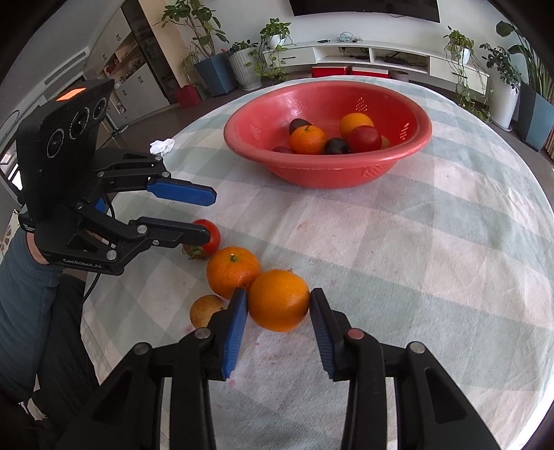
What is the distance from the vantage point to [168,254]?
188 mm

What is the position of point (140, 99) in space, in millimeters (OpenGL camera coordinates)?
(-2490, 2555, -2592)

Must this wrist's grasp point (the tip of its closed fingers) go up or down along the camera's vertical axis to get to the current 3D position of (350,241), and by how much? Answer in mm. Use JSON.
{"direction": "up", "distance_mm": 36}

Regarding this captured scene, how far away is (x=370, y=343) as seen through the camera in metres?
0.070

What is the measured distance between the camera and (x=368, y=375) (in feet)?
0.179

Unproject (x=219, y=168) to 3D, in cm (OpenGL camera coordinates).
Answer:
(-7.2, 9.0, -24.5)

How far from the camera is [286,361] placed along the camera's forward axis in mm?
116

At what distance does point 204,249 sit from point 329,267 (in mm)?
96

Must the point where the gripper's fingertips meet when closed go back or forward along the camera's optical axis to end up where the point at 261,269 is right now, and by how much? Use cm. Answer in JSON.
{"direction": "forward", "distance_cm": 2.6}

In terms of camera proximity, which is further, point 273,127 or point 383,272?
point 273,127

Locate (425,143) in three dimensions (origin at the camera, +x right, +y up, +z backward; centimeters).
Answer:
(10.3, 6.8, -11.1)

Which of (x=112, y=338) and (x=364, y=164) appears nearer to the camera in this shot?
(x=364, y=164)

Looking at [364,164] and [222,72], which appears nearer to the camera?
[364,164]

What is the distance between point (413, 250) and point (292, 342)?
105 mm

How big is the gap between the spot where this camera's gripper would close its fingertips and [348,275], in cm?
4.9

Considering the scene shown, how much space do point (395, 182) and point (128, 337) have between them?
28.5 cm

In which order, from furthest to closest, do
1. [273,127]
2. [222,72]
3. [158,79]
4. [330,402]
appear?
1. [158,79]
2. [222,72]
3. [273,127]
4. [330,402]

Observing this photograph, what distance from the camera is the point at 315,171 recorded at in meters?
0.138

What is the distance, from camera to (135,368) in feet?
0.171

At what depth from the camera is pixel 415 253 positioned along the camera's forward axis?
129 mm

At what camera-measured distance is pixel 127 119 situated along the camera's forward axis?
3206mm

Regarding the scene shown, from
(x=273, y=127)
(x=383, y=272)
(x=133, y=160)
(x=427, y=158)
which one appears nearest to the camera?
(x=383, y=272)

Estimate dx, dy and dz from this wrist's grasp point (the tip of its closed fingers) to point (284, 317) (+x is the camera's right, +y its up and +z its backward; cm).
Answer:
(0.3, -0.4, 2.2)

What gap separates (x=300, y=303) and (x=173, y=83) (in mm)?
3459

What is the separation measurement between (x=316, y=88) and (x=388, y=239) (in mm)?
209

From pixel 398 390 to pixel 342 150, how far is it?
184mm

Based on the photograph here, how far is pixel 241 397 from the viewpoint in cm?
10.8
